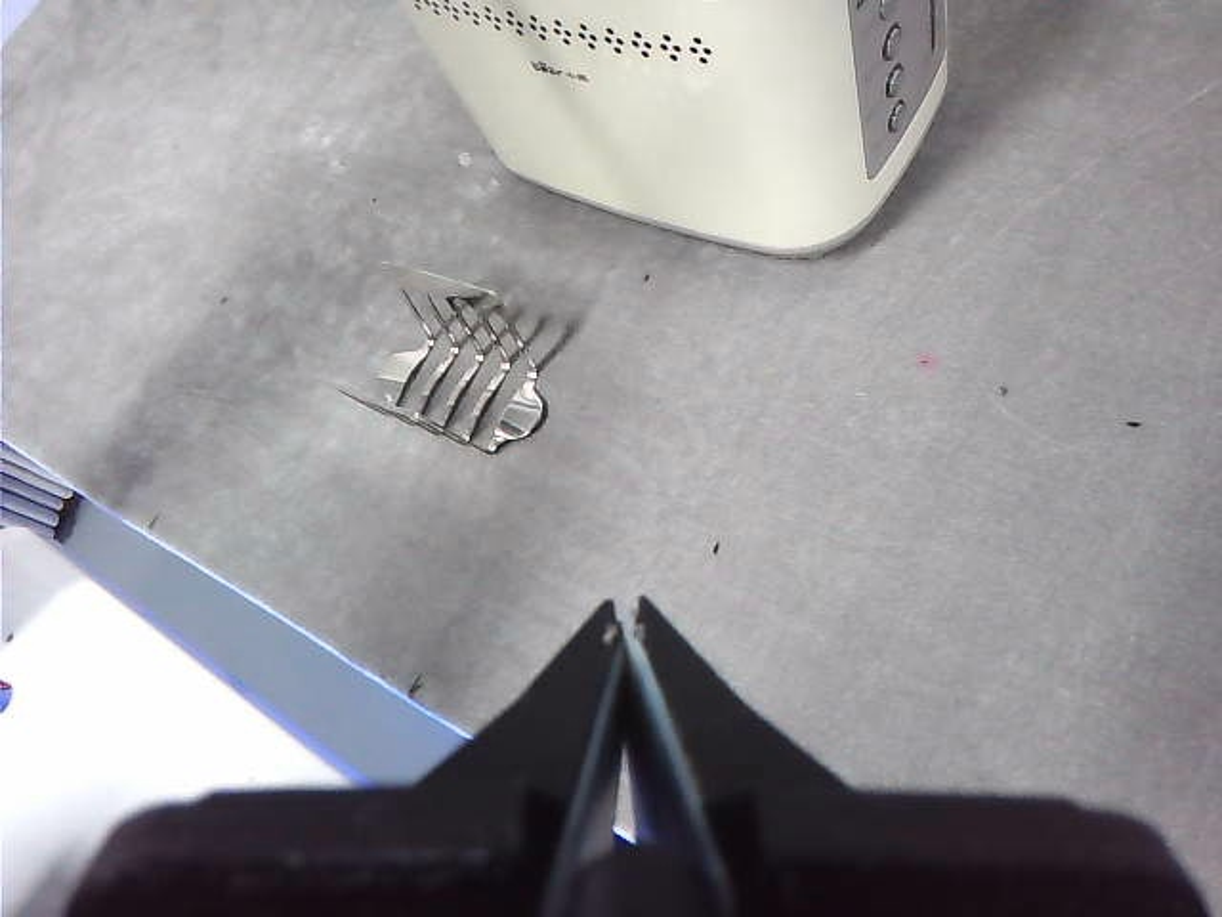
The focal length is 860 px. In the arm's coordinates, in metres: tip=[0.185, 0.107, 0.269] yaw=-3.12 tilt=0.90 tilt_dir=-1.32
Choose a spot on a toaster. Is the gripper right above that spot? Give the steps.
Toaster: at (757, 125)
Spot straight below the gripper: (798, 830)
Gap right in the picture ≈ 0.017 m (as if seen from straight overhead; perspective puts the point's pixel left of the landing spot)
Gap up in the picture ≈ 0.259 m
Picture right, in the arm's axes = (cos(yaw), sin(yaw)) = (cos(-3.12), sin(-3.12)) = (-1.000, -0.022)
Picture up, in the arm's axes = (-sin(yaw), cos(yaw)) = (0.022, -1.000)
Move = gap right × picture right + gap up × picture up = 0.017 × (-1.000, -0.022) + 0.259 × (0.022, -1.000) = (-0.011, -0.259) m
Target = tip + move = (0.185, 0.107) + (-0.011, -0.259) = (0.174, -0.152) m
Length of the move = √((-0.011)² + (-0.259)²) = 0.259 m
Lined up (within 0.02 m)? 0.259 ≥ 0.02, so no
